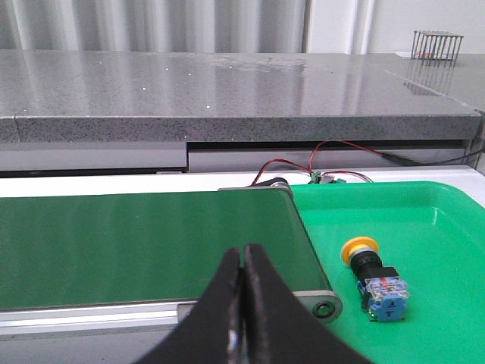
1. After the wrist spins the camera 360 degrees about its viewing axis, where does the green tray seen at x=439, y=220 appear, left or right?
right
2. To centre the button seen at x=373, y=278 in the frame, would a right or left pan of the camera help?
right
